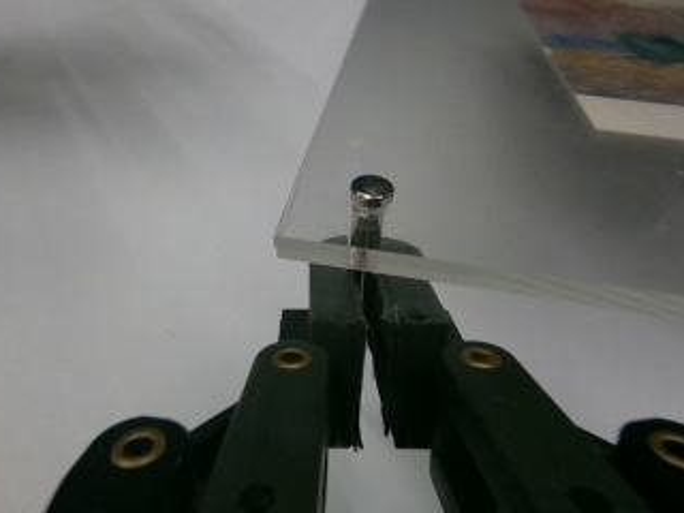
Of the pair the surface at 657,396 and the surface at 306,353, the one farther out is the surface at 657,396.
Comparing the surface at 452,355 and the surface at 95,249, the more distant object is the surface at 95,249.
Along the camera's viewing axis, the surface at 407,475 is 14cm out.
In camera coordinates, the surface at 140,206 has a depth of 20cm.
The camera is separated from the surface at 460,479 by 7cm.
